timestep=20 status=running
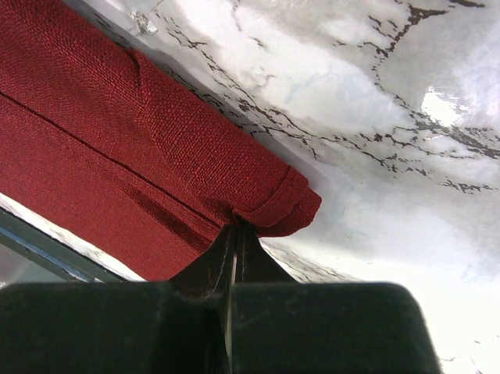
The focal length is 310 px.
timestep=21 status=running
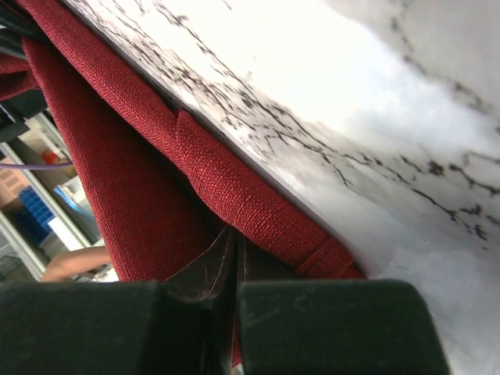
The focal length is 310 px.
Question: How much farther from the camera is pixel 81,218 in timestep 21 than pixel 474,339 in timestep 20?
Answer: 199.1 centimeters

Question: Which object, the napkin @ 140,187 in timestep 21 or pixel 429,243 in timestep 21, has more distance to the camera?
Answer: The napkin @ 140,187 in timestep 21

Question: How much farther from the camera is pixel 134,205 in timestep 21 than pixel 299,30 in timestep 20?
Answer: 4.6 centimeters

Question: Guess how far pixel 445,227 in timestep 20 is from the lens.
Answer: 11.0 centimeters

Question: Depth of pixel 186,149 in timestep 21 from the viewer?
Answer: 10.8 centimeters

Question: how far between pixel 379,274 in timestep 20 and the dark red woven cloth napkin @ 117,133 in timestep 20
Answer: 13.5 centimeters

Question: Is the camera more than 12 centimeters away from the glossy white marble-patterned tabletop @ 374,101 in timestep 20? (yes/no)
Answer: No

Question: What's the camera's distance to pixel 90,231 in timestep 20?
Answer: 20.6 centimeters

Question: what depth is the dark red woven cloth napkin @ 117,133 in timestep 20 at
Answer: 12.7 centimeters

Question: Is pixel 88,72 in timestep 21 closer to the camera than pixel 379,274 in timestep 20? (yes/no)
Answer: Yes

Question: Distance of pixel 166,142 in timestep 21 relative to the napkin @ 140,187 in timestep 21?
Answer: 2.9 centimeters

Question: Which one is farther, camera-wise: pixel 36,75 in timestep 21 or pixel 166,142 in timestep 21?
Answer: Pixel 36,75 in timestep 21

